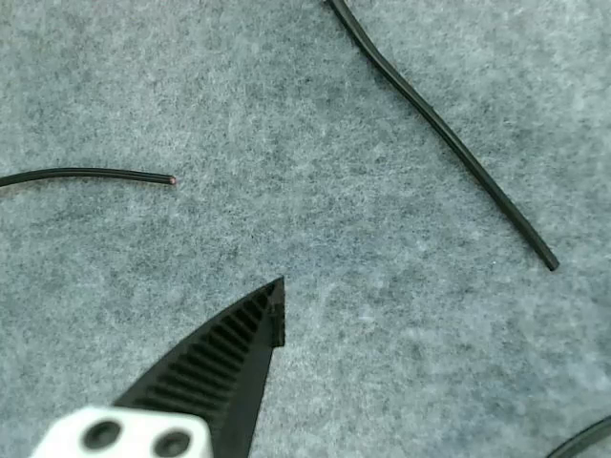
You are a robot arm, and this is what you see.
depth check: the point at (6, 140) vs the point at (472, 72), which is farther
The point at (6, 140)
Camera distance of the point at (467, 258)?
15.6cm
How far apart, point to point, are the point at (467, 258) and the point at (6, 140)?
19.6cm
I'd like the distance from the camera to the point at (434, 27).
15.9cm
Say how far the point at (179, 177) is from the point at (458, 151).
10.7cm
Measure how far the point at (430, 52) and the point at (434, 27) are from each other.
0.9cm
What's the depth to the point at (179, 177)?
17.4cm
camera to the point at (458, 151) distance pls
15.3cm
